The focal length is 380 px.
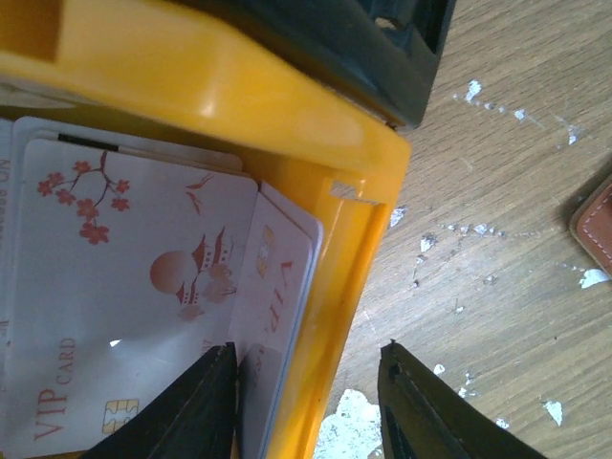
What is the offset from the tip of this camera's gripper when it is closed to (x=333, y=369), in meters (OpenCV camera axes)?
(0.007, 0.001, 0.003)

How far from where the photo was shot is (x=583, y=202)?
0.131 metres

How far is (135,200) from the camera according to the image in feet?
0.314

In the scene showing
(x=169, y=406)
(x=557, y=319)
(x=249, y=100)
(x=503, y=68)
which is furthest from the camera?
(x=557, y=319)

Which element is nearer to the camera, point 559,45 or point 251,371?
point 251,371

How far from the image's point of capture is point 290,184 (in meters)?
0.089

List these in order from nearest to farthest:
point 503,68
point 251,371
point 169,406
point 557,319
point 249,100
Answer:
point 249,100 < point 169,406 < point 251,371 < point 503,68 < point 557,319

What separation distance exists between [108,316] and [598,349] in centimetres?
17.9

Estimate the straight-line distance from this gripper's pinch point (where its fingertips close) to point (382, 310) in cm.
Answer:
4.6

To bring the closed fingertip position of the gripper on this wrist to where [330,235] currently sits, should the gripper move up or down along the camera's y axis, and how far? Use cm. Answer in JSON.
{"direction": "up", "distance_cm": 3.4}

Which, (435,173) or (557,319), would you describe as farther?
(557,319)

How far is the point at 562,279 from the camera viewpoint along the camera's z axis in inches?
5.44

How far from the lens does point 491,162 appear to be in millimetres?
123

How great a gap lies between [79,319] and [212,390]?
49mm

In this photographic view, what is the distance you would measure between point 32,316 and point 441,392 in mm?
99

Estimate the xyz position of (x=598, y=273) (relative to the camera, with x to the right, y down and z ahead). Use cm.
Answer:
(11.0, 1.5, 13.9)

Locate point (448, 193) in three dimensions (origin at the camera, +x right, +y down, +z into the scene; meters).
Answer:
(0.047, -0.013, 0.124)

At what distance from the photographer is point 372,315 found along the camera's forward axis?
13.2cm

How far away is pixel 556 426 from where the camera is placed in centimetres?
15.7

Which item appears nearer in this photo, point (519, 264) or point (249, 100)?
point (249, 100)

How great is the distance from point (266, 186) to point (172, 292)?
0.128 ft

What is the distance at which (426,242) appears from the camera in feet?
0.417

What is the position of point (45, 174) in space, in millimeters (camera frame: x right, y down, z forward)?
(-61, -14, 88)

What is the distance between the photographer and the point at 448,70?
114 millimetres

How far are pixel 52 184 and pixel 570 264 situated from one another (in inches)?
6.58

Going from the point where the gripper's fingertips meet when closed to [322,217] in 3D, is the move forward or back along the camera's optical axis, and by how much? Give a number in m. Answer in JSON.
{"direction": "back", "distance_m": 0.017}

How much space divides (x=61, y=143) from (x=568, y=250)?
0.163 meters
